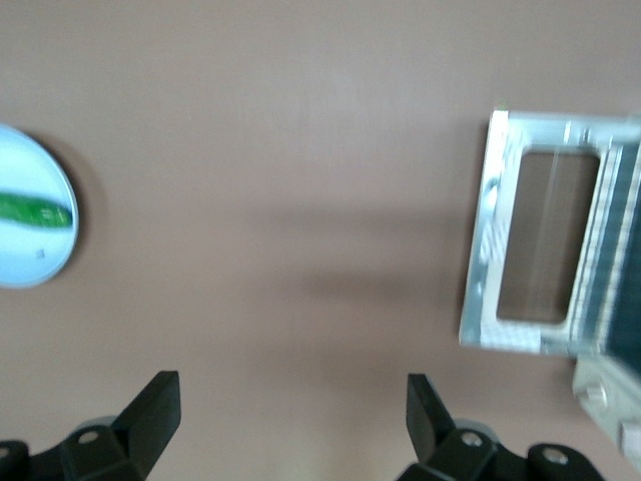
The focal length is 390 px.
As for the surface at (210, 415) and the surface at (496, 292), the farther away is the surface at (210, 415).
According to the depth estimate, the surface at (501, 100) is 19 inches from the camera.
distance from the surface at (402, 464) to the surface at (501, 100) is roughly 21 inches
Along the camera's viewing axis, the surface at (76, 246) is 22 inches out.
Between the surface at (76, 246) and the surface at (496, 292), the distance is 23 inches.
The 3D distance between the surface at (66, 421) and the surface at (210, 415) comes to 10 inches.
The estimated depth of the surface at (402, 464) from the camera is 23 inches.
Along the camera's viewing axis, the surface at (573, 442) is 22 inches out.
